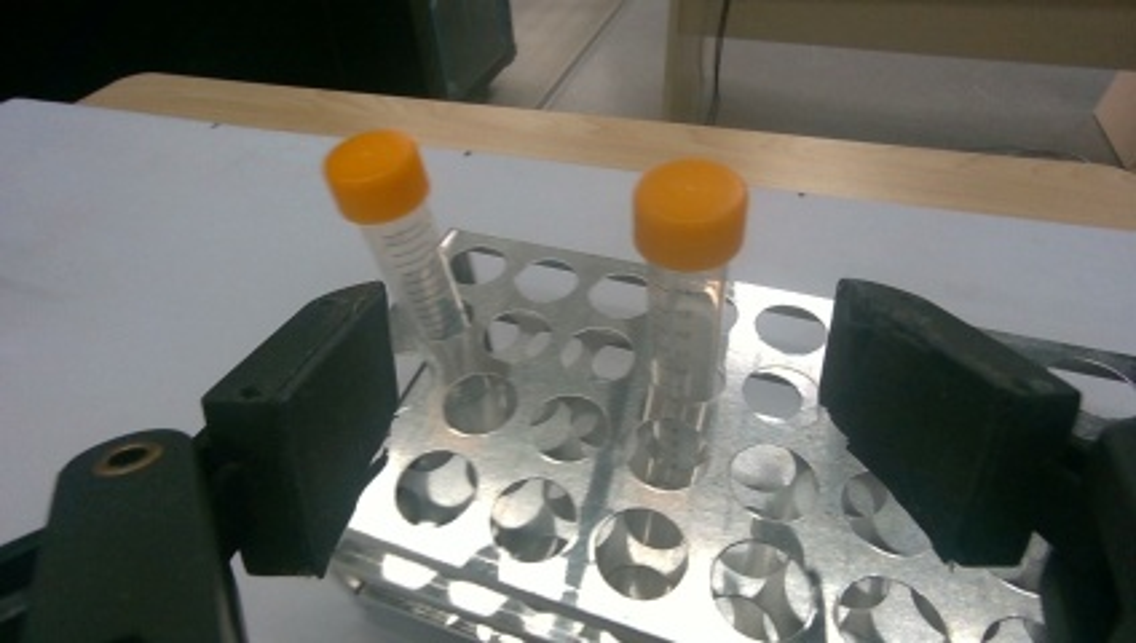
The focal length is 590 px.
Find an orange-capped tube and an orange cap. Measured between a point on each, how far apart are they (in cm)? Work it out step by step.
Orange-capped tube: at (373, 167), depth ~ 12.2 cm
Orange cap: at (692, 194), depth ~ 10.5 cm
Gap in the image plane ~ 6.4 cm
Depth gap = 12.2 - 10.5 = 1.7 cm
Total distance = sqrt(gap in the image plane**2 + depth gap**2) = sqrt(6.4**2 + 1.7**2) = 6.6 cm
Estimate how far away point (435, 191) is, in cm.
34.1
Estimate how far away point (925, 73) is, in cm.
190.3
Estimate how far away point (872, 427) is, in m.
0.09
